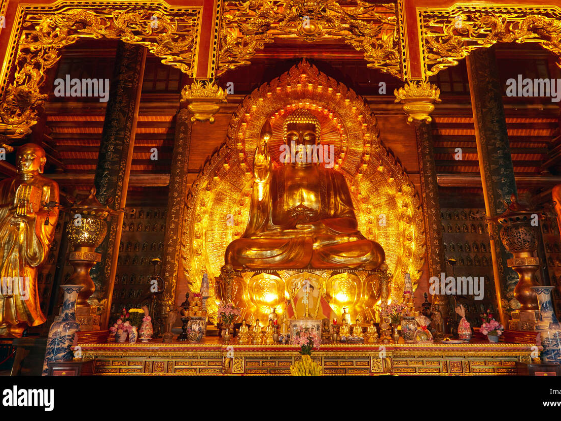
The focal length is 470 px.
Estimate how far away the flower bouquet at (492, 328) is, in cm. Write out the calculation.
Opposite edges: (480, 315), (499, 336)
True size ≈ 28.8 cm
Apparent size = √((499 − 480)² + (336 − 315)²) = 28 px
Depth = focal length × true size / apparent size = 470 × 28.8 / 28 = 483.4 cm
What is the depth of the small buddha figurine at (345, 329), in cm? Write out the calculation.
Opposite edges: (344, 317), (344, 341)
True size ≈ 25.2 cm
Apparent size = 341 − 317 = 24 px
Depth = focal length × true size / apparent size = 470 × 25.2 / 24 = 493.5 cm
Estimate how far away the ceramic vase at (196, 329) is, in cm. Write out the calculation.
Opposite edges: (196, 316), (196, 342)
True size ≈ 25.6 cm
Apparent size = 342 − 316 = 26 px
Depth = focal length × true size / apparent size = 470 × 25.6 / 26 = 462.8 cm
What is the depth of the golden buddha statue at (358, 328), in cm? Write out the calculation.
Opposite edges: (359, 317), (356, 337)
True size ≈ 21.2 cm
Apparent size = √((359 − 356)² + (337 − 317)²) = 20 px
Depth = focal length × true size / apparent size = 470 × 21.2 / 20 = 498.2 cm
